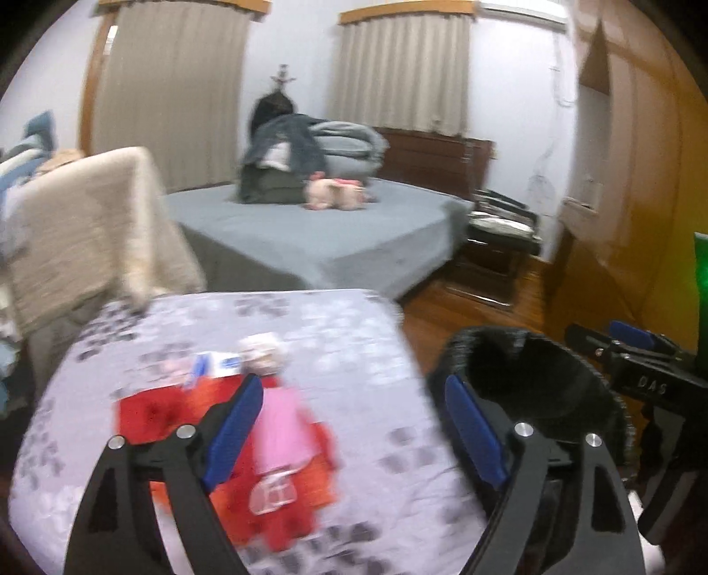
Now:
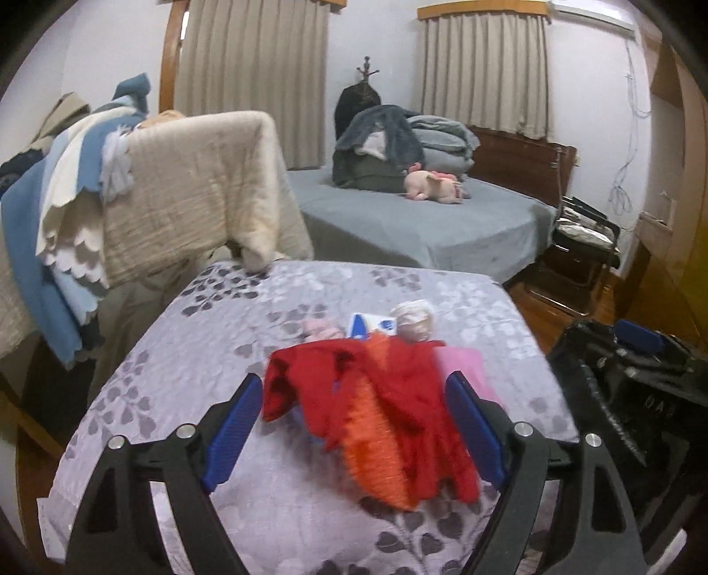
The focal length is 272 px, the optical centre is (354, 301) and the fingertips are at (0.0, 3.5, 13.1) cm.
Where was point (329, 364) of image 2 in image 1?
[145, 414]
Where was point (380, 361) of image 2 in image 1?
[203, 406]
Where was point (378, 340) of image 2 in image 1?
[202, 386]
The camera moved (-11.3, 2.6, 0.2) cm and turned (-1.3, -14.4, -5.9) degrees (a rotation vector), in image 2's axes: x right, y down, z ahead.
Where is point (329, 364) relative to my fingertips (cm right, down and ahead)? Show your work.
Match in image 1: (145, 414)
Lens distortion: too large to triangulate
Estimated depth ≈ 18.9 cm
Right of the camera = (x − centre x) × depth ÷ focal length = (329 − 354) × 18.9 ÷ 272 = -1.7 cm
Down from the camera = (y − centre y) × depth ÷ focal length = (364 − 301) × 18.9 ÷ 272 = 4.4 cm
From the fingertips = (right, down, depth) − fingertips = (-1.7, 4.4, 18.9) − (0.0, 3.5, 13.1) = (-1.7, 0.9, 5.8) cm
Between the fingers? no
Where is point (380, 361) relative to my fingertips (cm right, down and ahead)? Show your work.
Match in image 1: (203, 406)
Lens distortion: too large to triangulate
Estimated depth ≈ 23.3 cm
Right of the camera = (x − centre x) × depth ÷ focal length = (380 − 354) × 23.3 ÷ 272 = 2.2 cm
Down from the camera = (y − centre y) × depth ÷ focal length = (361 − 301) × 23.3 ÷ 272 = 5.1 cm
From the fingertips = (right, down, depth) − fingertips = (2.2, 5.1, 23.3) − (0.0, 3.5, 13.1) = (2.2, 1.6, 10.2) cm
Between the fingers? no
